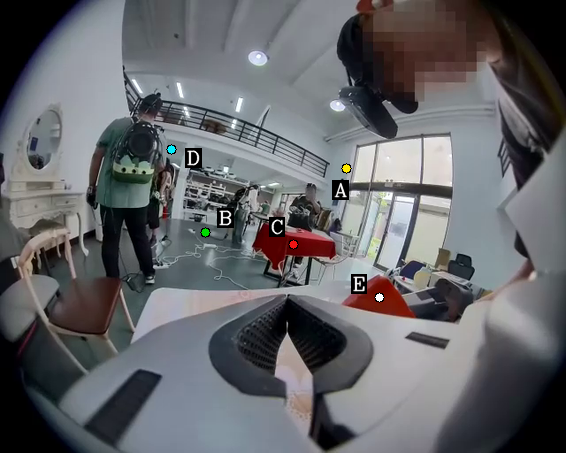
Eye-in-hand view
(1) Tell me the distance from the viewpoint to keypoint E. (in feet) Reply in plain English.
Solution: The depth of keypoint E is 0.4 ft.
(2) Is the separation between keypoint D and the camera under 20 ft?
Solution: yes
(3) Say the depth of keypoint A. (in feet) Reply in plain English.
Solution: Measured from the camera, keypoint A is 15.8 ft away.
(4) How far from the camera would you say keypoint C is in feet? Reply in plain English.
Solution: Keypoint C lies at roughly 4.3 ft from the camera.
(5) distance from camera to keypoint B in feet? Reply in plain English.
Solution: Keypoint B is at a depth of 10.3 ft.
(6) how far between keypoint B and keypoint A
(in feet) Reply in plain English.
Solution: The 3D distance between keypoint B and keypoint A comes to 17.8 ft.
